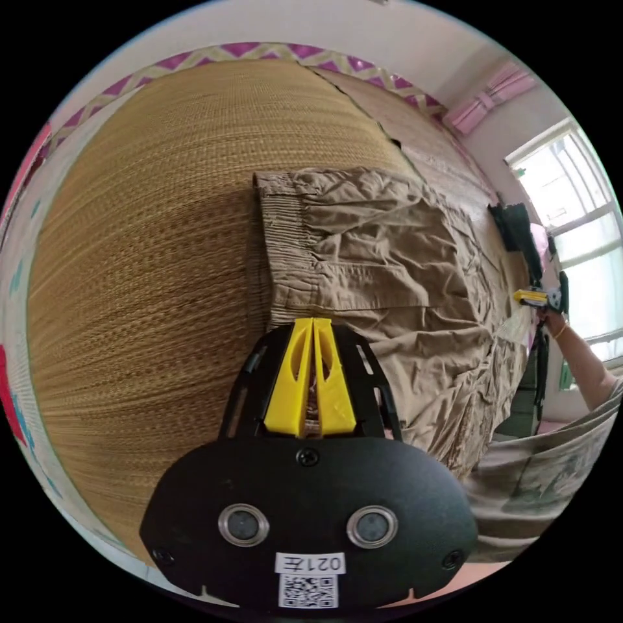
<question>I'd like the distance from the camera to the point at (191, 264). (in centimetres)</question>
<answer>~21.9 cm</answer>
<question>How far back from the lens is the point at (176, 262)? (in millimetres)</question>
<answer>~212 mm</answer>
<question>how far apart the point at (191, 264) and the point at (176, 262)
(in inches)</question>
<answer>~1.0 in</answer>
